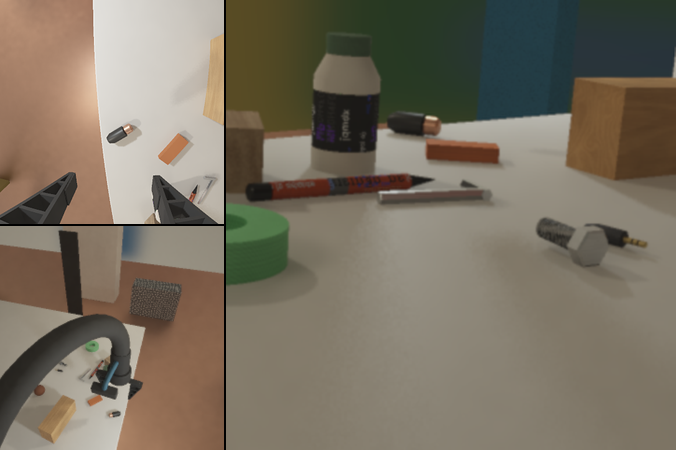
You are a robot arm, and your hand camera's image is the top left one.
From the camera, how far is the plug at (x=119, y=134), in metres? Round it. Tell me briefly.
Measured from the camera, the plug at (x=119, y=134) is 0.24 m away.
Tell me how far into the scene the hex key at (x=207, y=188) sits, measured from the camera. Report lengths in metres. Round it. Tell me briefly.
Relative to the camera, the hex key at (x=207, y=188) sits at a depth of 0.26 m.
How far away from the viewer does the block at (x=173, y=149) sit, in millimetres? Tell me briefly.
From the lens, the block at (x=173, y=149) is about 246 mm away.
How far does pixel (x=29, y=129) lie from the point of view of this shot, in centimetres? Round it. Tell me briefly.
From where the picture was taken, pixel (x=29, y=129) is about 133 cm away.
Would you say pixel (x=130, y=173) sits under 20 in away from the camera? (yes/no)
yes
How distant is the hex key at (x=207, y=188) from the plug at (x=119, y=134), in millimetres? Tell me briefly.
Between the plug at (x=119, y=134) and the hex key at (x=207, y=188), the distance is 231 mm.
